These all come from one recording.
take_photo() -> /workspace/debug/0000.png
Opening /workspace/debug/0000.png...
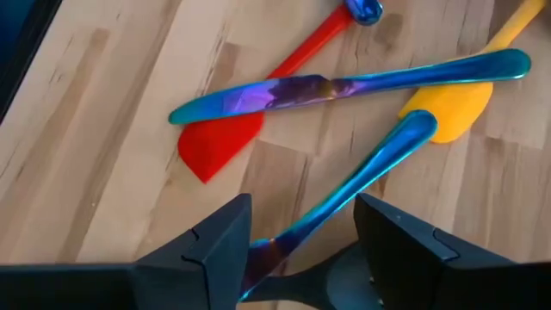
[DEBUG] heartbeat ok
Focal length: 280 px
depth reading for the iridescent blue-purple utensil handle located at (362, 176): 17 centimetres
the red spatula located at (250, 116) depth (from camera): 18 centimetres
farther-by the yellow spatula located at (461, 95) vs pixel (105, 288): 14 centimetres
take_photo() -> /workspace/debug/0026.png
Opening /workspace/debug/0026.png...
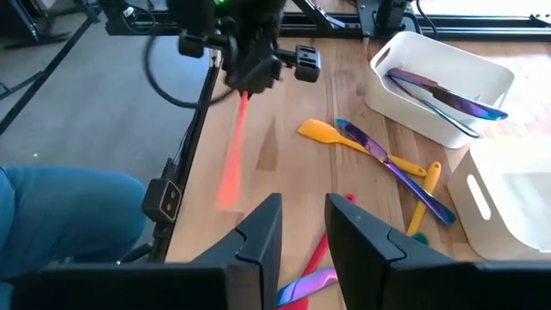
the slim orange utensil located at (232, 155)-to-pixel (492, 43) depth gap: 16 centimetres
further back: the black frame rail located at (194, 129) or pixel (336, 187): the black frame rail located at (194, 129)
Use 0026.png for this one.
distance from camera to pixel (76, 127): 163 centimetres
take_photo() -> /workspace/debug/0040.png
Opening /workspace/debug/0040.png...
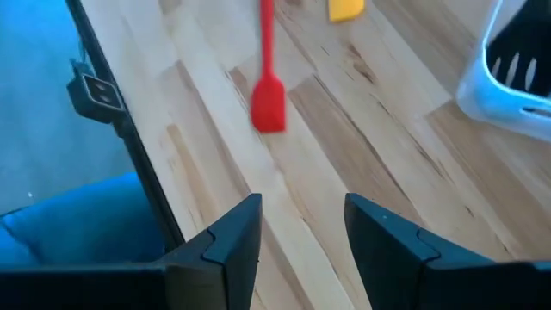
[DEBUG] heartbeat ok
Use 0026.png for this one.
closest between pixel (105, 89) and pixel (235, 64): pixel (235, 64)
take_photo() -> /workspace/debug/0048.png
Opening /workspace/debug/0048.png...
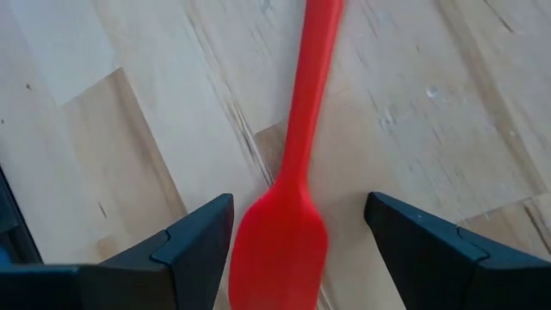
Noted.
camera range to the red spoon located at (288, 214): 11 centimetres
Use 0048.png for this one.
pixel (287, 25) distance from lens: 11 centimetres
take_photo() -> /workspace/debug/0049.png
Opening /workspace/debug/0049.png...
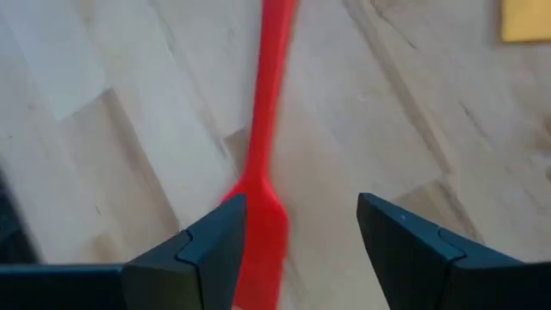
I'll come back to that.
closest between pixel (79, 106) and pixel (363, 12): pixel (363, 12)
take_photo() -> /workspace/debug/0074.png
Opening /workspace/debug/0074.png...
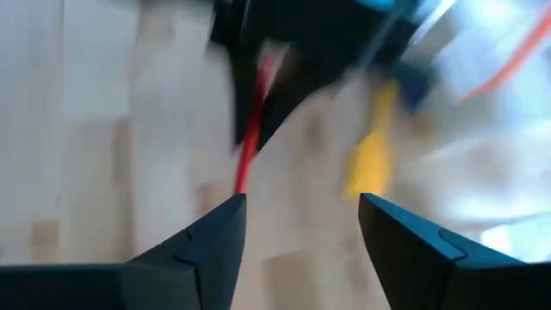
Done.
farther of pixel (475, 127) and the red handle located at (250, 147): pixel (475, 127)
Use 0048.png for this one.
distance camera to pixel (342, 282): 11 centimetres
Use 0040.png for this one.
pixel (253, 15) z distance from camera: 33 centimetres
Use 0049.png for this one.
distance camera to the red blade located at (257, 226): 14 centimetres
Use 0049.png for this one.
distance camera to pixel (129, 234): 16 centimetres
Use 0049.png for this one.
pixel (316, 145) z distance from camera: 13 centimetres
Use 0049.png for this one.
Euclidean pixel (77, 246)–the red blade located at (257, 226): 11 centimetres
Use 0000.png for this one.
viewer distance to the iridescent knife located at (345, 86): 18 centimetres
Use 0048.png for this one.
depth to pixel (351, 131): 10 centimetres
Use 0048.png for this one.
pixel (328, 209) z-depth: 11 centimetres
